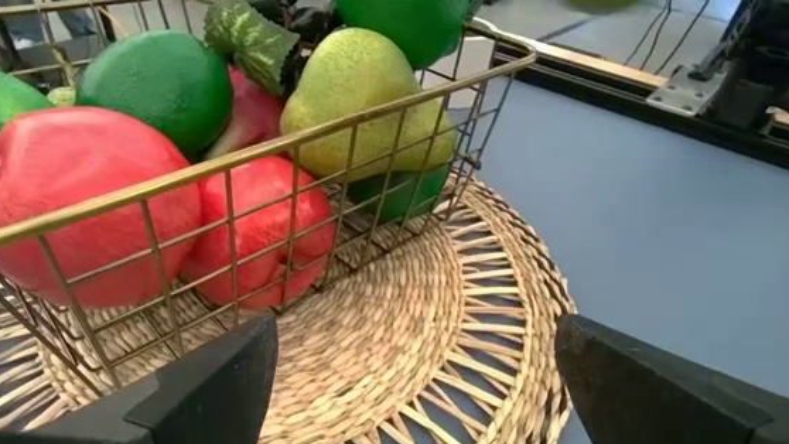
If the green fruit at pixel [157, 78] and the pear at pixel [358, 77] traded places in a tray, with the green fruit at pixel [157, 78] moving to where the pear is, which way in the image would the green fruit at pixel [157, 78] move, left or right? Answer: Right.
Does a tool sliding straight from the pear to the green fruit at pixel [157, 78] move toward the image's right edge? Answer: No.
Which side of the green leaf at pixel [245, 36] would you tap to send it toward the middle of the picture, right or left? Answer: Left.
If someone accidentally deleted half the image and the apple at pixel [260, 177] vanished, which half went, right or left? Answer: Left.
